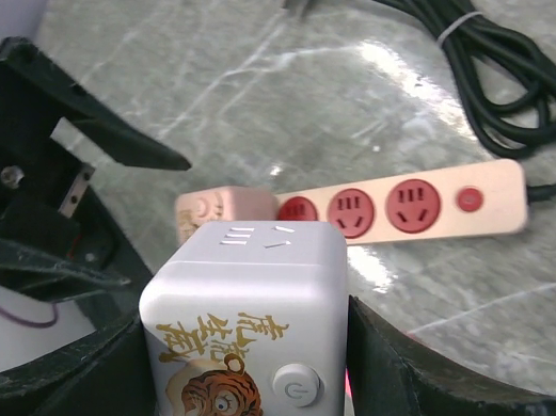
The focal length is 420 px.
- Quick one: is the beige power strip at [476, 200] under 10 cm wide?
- yep
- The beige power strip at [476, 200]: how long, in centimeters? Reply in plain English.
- The overall length of the beige power strip at [476, 200] works out to 17.0 cm.
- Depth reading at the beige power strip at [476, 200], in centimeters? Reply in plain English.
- From the look of it, the beige power strip at [476, 200] is 26.2 cm from the camera.
